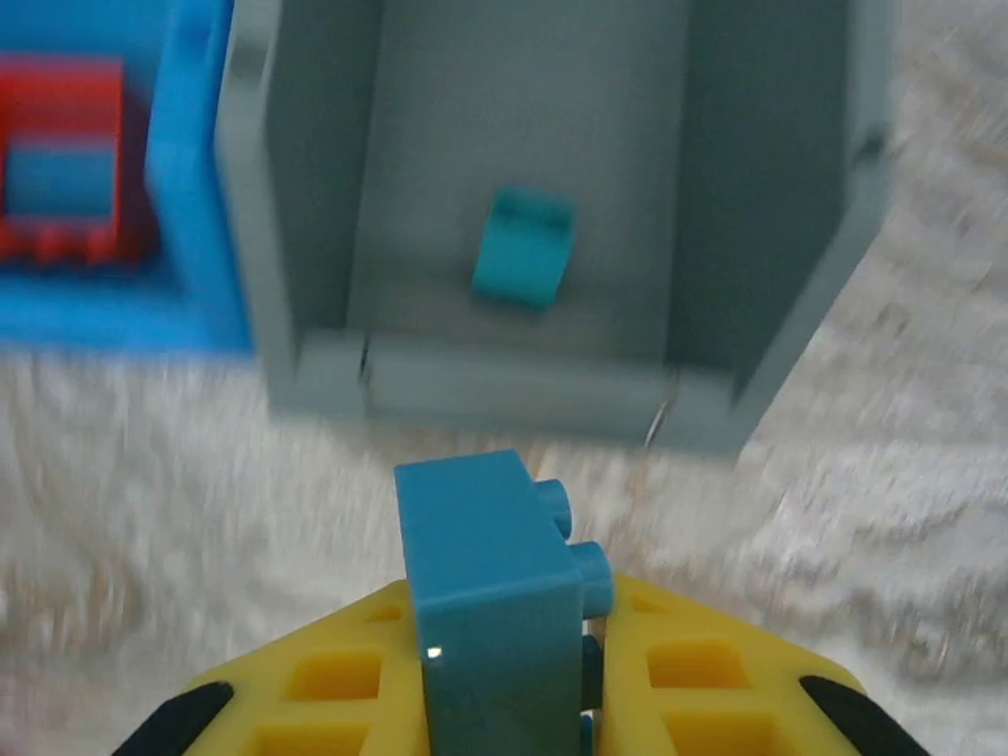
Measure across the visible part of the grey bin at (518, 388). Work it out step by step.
Real span ≈ 15.3 cm
Edge pixels: (233, 229), (878, 229)
Span in the image = 878 − 233 = 645 px
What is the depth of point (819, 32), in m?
0.168
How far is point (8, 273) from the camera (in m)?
0.203
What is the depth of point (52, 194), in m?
0.231
